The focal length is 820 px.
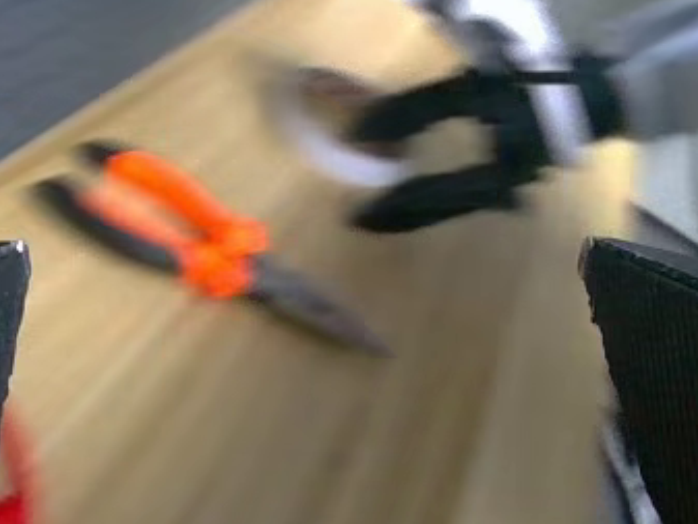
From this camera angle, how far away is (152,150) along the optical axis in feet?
1.256

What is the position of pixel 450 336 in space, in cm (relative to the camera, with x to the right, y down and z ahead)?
(4.5, 3.4, 38.9)

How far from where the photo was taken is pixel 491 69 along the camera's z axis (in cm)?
39.9

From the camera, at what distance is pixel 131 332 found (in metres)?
0.308

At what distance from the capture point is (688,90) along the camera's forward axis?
15.90 inches

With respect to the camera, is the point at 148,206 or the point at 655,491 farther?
the point at 148,206

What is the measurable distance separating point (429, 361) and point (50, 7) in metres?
0.219

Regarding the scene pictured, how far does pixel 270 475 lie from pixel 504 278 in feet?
0.636

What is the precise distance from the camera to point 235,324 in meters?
0.333

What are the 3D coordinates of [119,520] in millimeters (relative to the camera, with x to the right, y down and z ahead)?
(-73, 83, 257)

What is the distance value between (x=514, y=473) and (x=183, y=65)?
0.891ft

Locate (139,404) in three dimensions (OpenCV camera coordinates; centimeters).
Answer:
(-7.5, 5.2, 28.8)

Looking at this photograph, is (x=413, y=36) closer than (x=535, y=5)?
No

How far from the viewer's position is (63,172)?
346 millimetres

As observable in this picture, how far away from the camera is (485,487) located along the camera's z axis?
1.110ft

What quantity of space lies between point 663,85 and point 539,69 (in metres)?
0.061

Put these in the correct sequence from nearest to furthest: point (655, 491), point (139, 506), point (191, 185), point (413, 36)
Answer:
point (655, 491) → point (139, 506) → point (191, 185) → point (413, 36)

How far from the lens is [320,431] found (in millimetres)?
318

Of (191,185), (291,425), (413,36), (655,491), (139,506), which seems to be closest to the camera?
(655,491)

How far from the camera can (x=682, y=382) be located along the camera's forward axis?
0.290 feet

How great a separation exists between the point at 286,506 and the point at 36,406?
93 millimetres

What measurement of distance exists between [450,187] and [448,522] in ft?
0.541

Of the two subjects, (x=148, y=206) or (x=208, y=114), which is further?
(x=208, y=114)
